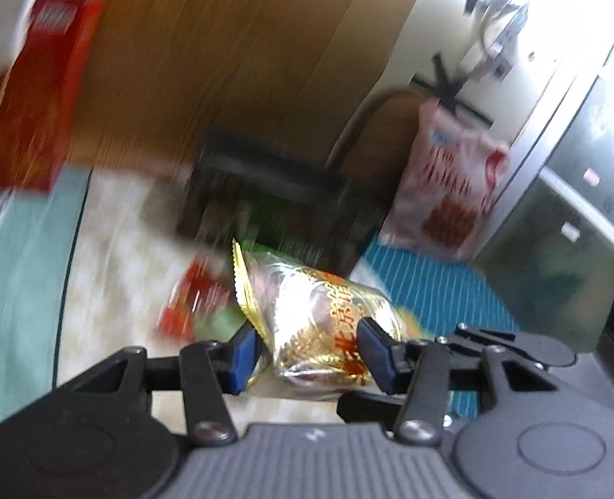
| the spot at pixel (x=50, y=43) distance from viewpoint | 8 in |
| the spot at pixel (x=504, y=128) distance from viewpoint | 23 in |
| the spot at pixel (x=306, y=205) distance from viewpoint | 13 in |
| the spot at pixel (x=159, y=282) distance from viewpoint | 10 in |
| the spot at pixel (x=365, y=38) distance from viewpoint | 15 in |
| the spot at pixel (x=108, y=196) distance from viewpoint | 12 in |
